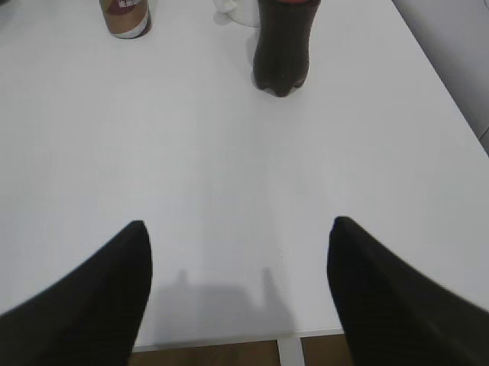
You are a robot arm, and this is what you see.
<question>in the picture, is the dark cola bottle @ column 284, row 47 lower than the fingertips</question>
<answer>No</answer>
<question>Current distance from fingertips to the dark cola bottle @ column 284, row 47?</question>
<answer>Approx. 10.9 inches</answer>
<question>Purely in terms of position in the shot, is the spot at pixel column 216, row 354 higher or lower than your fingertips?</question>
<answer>Lower</answer>
